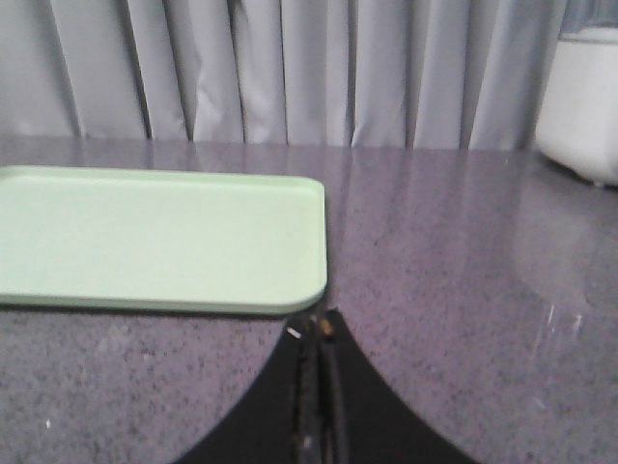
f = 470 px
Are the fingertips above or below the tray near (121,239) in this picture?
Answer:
Below.
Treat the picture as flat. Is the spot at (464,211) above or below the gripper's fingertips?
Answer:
Above.
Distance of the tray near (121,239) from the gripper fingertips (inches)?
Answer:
13.1 in.
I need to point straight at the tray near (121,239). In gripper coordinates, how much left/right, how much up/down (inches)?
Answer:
6.4 in to the left, 3.4 in down.
